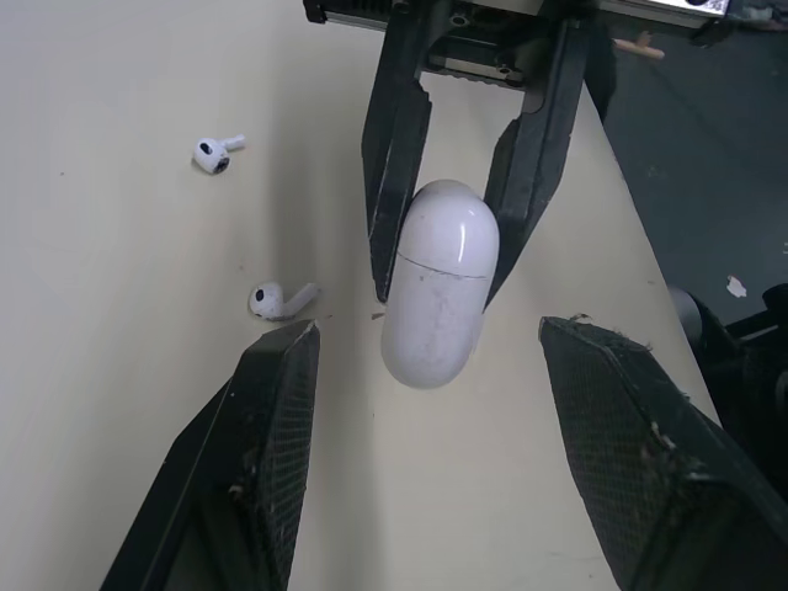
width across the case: 19 mm
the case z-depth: 89 mm
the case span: 42 mm
